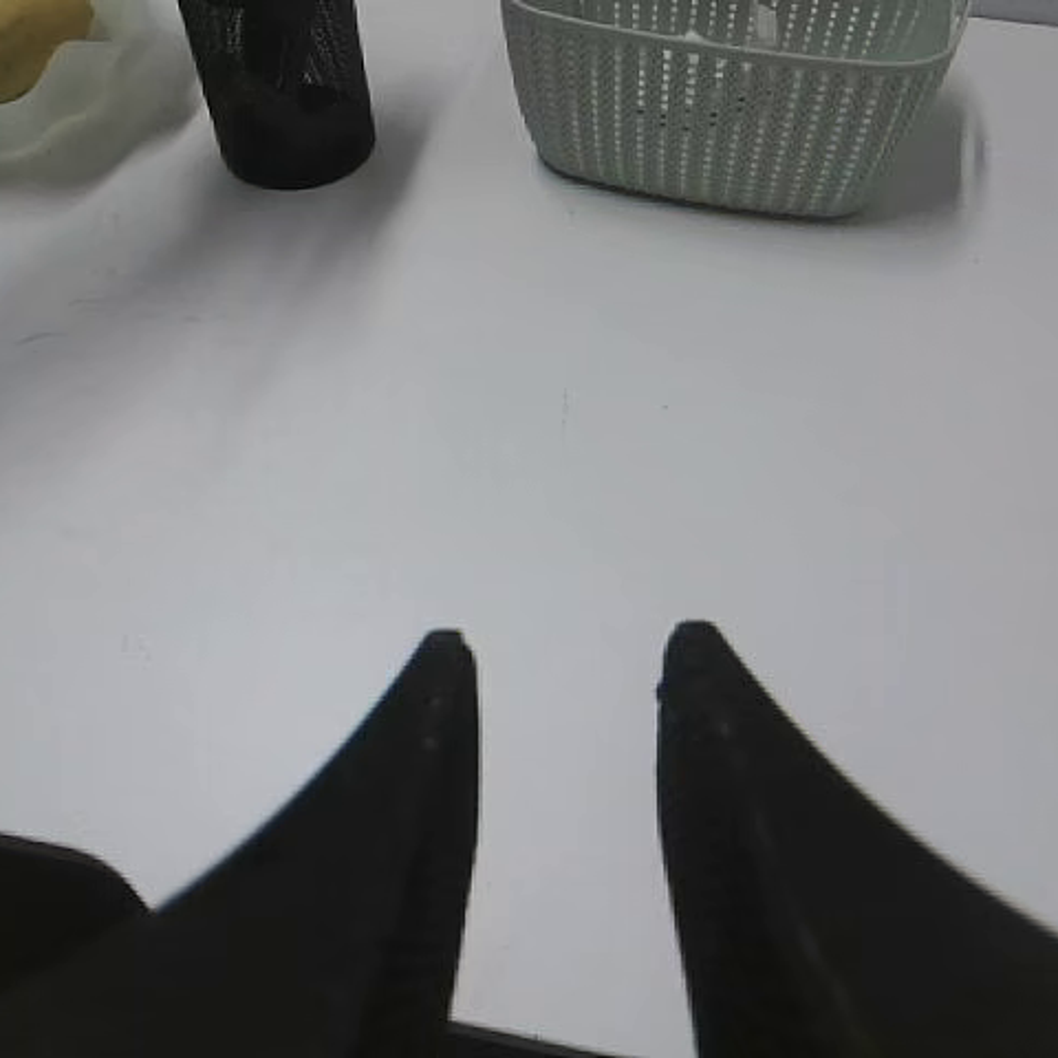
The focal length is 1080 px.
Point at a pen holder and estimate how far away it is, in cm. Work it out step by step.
Location: (283, 89)
Edges: (207, 101), (364, 75)
Apparent size = sqrt((364 - 207)^2 + (101 - 75)^2) = 159 px
True size ≈ 7.1 cm
Distance = focal length * true size / apparent size = 1080 * 7.1 / 159 = 48.2 cm
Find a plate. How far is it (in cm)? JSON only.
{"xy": [7, 111], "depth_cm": 49.7}
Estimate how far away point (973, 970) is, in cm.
6.2
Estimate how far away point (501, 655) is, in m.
0.364
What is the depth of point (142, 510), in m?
0.398
